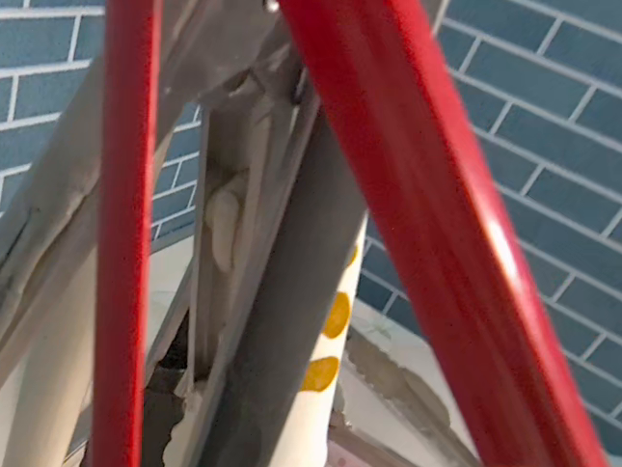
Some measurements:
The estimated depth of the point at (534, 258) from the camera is 91.9 cm.
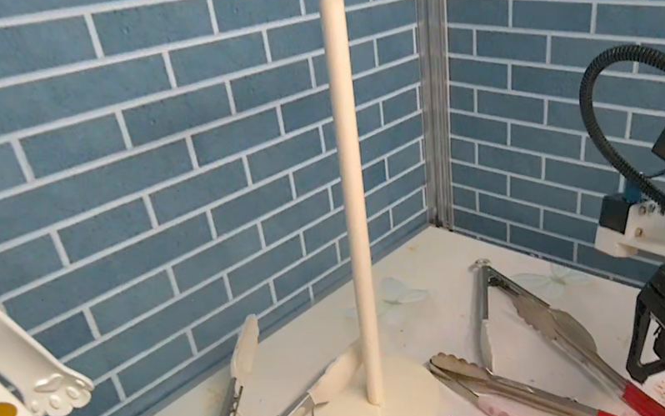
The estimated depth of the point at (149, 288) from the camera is 67.1 cm.
